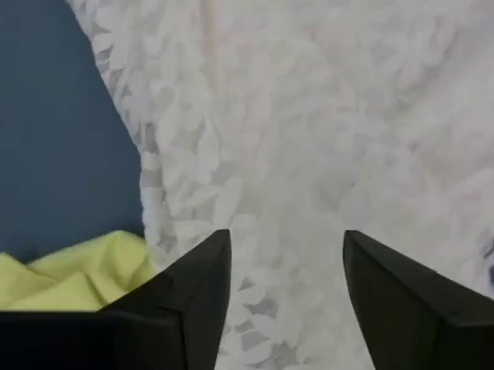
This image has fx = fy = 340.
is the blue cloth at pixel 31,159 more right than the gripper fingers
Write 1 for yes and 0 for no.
0
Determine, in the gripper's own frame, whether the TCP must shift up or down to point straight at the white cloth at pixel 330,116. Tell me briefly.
It's up.
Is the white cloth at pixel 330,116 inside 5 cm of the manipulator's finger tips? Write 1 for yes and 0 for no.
0
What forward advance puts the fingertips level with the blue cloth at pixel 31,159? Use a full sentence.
Looking down the gripper's axis, the fingertips are behind the blue cloth at pixel 31,159 by 4 in.
